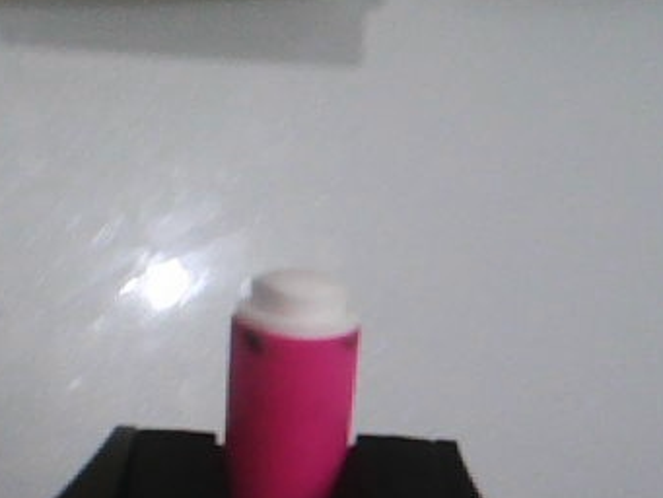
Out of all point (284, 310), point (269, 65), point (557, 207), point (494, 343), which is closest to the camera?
point (284, 310)

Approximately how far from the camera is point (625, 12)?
16.36 inches

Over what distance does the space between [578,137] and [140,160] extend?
17.3cm

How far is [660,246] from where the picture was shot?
0.364m

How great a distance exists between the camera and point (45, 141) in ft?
1.226

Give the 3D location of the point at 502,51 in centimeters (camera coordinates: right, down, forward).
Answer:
(7.1, -8.1, 40.4)

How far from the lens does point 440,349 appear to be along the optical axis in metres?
0.339

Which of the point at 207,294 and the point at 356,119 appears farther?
the point at 356,119

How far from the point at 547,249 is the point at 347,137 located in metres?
0.089

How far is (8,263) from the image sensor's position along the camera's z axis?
0.347 metres

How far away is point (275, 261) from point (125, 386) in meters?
0.071

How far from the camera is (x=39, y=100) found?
1.254 ft

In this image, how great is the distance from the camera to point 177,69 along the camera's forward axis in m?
0.392

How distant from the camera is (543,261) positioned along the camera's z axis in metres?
0.358

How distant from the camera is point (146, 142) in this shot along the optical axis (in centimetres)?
37.5

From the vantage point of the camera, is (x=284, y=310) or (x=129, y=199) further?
(x=129, y=199)

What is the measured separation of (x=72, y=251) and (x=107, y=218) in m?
0.019

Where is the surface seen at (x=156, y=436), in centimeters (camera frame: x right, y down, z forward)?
(-2.1, 2.3, 11.4)

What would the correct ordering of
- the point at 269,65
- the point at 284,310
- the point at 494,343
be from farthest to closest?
1. the point at 269,65
2. the point at 494,343
3. the point at 284,310

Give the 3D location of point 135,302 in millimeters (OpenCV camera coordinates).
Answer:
(-71, 19, 342)

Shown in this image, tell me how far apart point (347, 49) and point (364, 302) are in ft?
0.379

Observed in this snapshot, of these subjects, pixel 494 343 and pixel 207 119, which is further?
pixel 207 119

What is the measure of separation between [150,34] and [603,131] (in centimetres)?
18.8
